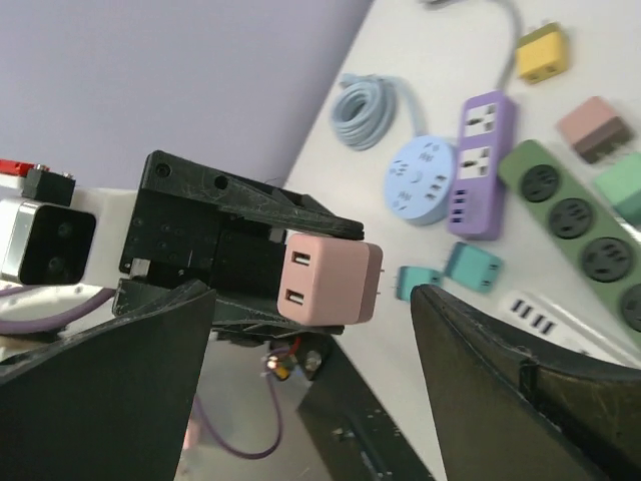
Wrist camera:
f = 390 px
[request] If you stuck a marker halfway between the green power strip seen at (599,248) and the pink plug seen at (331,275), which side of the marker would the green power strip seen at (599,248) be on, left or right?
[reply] Right.
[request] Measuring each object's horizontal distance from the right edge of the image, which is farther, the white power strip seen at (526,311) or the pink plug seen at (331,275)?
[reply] The pink plug.
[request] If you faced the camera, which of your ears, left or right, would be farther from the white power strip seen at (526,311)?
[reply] Right.
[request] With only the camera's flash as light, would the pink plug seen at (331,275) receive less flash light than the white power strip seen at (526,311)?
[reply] No.
